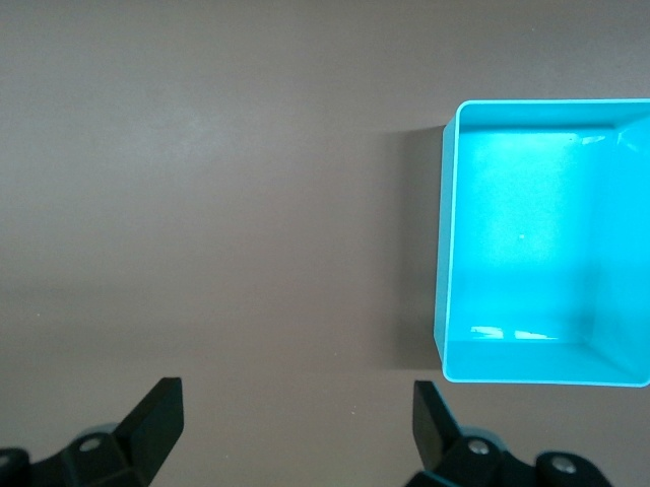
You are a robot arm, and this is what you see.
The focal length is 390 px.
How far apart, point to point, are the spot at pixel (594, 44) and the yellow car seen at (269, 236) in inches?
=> No yellow car in view, so I can't say.
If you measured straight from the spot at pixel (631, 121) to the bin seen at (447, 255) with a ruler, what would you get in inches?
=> roughly 11.1 inches
